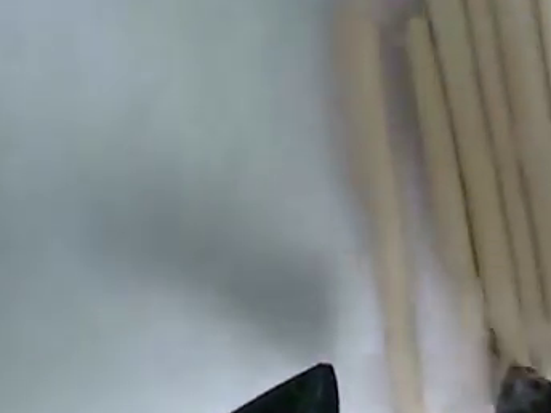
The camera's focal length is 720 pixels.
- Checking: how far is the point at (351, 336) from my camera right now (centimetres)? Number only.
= 13.4
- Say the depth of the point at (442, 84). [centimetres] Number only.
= 12.5
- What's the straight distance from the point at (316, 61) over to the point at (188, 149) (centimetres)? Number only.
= 2.7
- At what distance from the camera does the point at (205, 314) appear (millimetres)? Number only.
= 134
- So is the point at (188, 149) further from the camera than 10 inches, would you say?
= No.
